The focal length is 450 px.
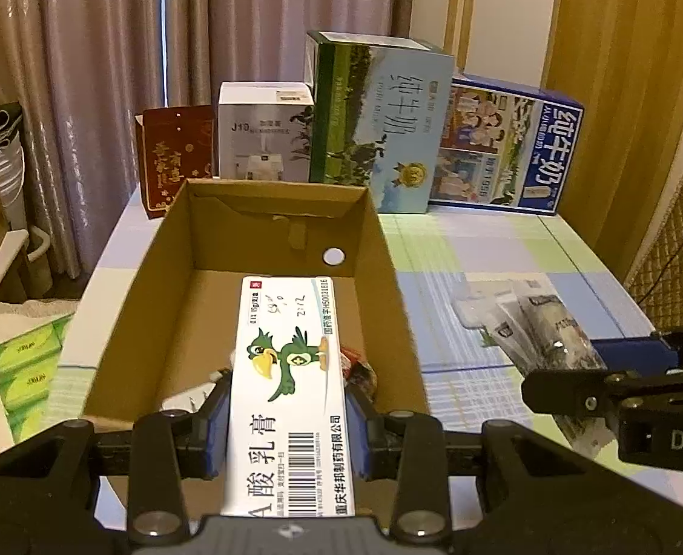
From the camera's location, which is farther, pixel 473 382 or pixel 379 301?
pixel 473 382

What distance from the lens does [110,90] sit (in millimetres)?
1353

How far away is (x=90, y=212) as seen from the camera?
1.55 metres

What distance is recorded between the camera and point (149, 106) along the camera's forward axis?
1394 mm

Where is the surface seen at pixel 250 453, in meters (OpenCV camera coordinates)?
(-0.026, 0.053, 0.125)

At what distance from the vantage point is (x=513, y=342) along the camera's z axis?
0.627 feet

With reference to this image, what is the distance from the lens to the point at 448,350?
0.50 m

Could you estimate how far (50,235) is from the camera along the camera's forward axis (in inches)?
59.29

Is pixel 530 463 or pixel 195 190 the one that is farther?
pixel 195 190

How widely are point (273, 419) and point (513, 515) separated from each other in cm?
9.0

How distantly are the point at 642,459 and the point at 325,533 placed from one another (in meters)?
0.10

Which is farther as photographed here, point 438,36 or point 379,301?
point 438,36

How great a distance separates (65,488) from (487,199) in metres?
0.81

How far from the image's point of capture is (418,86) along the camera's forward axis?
24.02 inches

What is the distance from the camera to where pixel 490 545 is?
5.3 centimetres

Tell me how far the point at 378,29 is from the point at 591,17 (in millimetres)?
878

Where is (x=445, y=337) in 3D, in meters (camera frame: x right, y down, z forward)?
(0.124, 0.070, 0.520)

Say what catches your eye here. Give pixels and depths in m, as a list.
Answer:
- white ointment box [289,384]: 0.146 m
- red box [174,160]: 0.611 m
- packets [536,329]: 0.186 m
- open cardboard box [155,262]: 0.391 m
